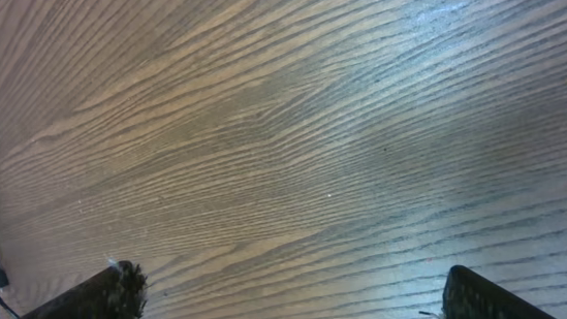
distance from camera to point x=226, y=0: 22.5 cm.
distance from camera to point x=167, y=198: 30.0 cm.
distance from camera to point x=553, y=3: 14.7 cm.
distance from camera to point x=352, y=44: 19.3 cm.
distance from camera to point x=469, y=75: 16.9 cm.
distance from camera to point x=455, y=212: 18.9 cm.
